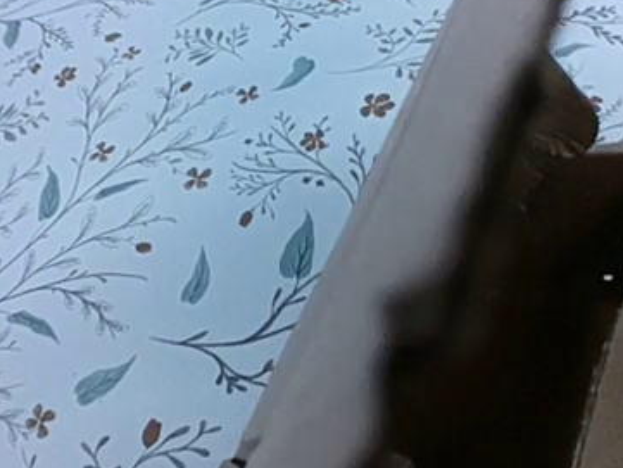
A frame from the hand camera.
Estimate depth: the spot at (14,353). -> 24.8 cm
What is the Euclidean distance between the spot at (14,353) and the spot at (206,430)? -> 10.3 cm
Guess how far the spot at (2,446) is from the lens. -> 22.5 cm
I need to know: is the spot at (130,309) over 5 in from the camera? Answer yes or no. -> yes
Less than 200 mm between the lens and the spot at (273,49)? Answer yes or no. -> no
